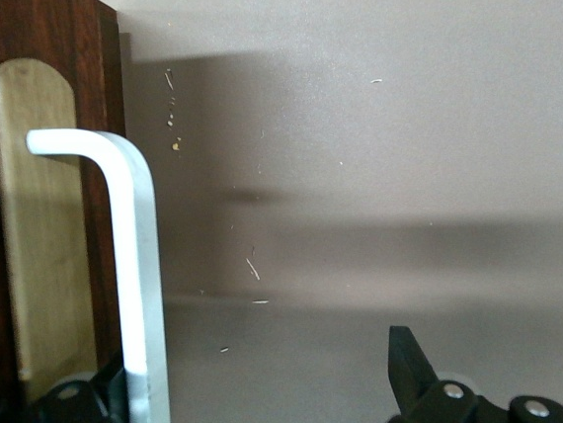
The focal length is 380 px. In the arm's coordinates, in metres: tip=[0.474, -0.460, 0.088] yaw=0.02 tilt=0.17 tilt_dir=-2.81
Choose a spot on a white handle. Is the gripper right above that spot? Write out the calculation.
White handle: pixel (117, 156)
Spot straight below the gripper: (310, 261)
Offset right in the image ≈ -0.032 m
Offset up in the image ≈ 0.080 m
Image right, in the arm's axes = (cos(yaw), sin(yaw)) = (cos(0.02), sin(0.02)) = (1.000, 0.020)
Image up, in the arm's axes = (-sin(yaw), cos(yaw)) = (-0.020, 1.000)
Move = offset right × image right + offset up × image up = -0.032 × (1.000, 0.020) + 0.080 × (-0.020, 1.000) = (-0.034, 0.079) m
Target = tip + move = (0.474, -0.460) + (-0.034, 0.079) = (0.440, -0.381) m
Length of the move = √((-0.034)² + 0.079²) = 0.086 m
Lined up (within 0.02 m)? 0.086 ≥ 0.02, so no
